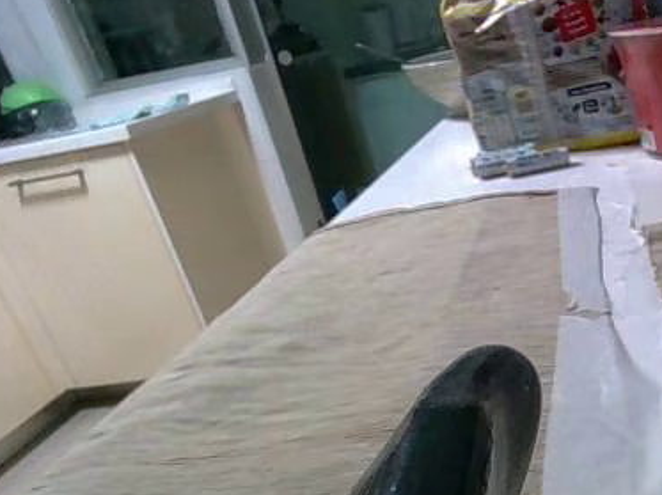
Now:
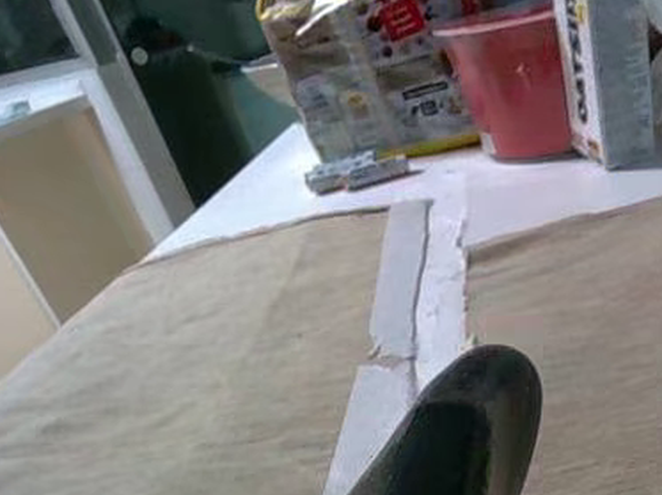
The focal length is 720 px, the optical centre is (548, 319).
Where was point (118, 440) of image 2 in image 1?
[348, 360]
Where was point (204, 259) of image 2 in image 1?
[388, 226]
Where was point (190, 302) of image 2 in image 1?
[384, 259]
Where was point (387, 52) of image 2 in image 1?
[558, 51]
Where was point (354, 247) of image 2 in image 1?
[530, 222]
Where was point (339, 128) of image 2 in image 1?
[503, 120]
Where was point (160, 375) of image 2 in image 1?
[372, 313]
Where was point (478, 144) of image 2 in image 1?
[636, 142]
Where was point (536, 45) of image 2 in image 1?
out of view
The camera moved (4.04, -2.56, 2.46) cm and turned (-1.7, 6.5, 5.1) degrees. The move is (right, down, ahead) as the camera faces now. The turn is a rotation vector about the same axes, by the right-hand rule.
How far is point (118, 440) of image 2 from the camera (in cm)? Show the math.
Same point in image 1: (348, 360)
Lens distortion: small
Without the rotation = (348, 360) rotated by (1.7, -6.5, -5.1) degrees = (261, 362)
Disparity in x = 261 - 118 = 143 px
Pixels from centre = 261 - 548 = -287 px
Depth = (focal length × move right - pixels from centre × move ahead) / disparity = (720 × 4.04 - (-287) × 2.46) / 143 = (2908.8 - (-706.02)) / 143 = 3614.82 / 143 = 25.3 cm
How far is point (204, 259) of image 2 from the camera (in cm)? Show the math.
Same point in image 1: (388, 226)
Lens distortion: small
Without the rotation = (388, 226) rotated by (1.7, -6.5, -5.1) degrees = (290, 220)
Disparity in x = 290 - 204 = 86 px
Pixels from centre = 290 - 548 = -258 px
Depth = (focal length × move right - pixels from centre × move ahead) / disparity = (720 × 4.04 - (-258) × 2.46) / 86 = (2908.8 - (-634.68)) / 86 = 3543.48 / 86 = 41.2 cm
